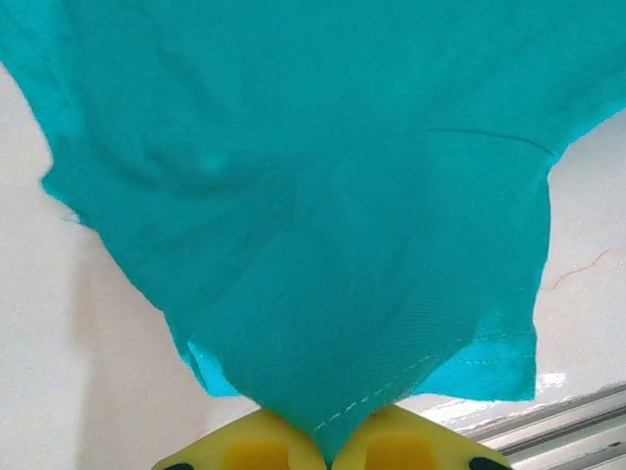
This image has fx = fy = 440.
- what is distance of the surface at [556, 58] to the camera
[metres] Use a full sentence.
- Looking through the camera, the surface at [556, 58] is about 0.273 metres away.
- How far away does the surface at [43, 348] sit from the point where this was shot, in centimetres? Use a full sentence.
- From where the picture was taken, the surface at [43, 348] is about 25.0 centimetres away.
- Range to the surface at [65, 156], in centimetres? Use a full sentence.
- The distance from the camera to the surface at [65, 156] is 26.5 centimetres.
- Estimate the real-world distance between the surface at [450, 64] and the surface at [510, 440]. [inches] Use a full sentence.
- The straight-line distance between the surface at [450, 64] and the surface at [510, 440] is 9.1 inches.
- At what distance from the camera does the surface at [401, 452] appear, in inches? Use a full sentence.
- The surface at [401, 452] sits 2.8 inches from the camera.
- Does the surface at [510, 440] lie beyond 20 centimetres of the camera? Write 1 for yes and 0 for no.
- 1
